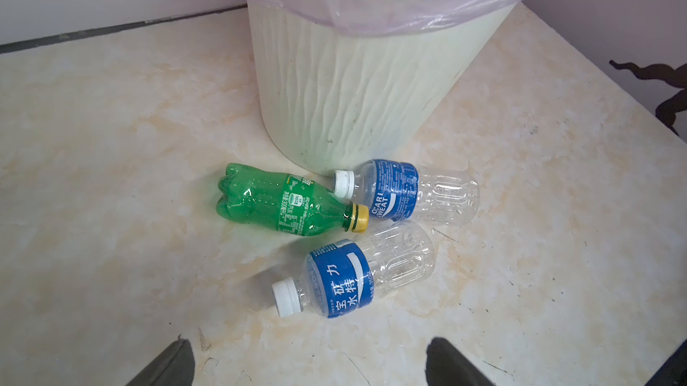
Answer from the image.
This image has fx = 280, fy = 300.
> In the image, does the green bottle appear up or down from the round cream-white ribbed plastic bin at (350,93)?
Down
> Where the yellow cap at (361,210) currently is, that's where the round cream-white ribbed plastic bin at (350,93) should go; what's the move in the camera's left/right, up/down and forward/back directions? A rough figure will do.
Right 2cm, down 9cm and forward 6cm
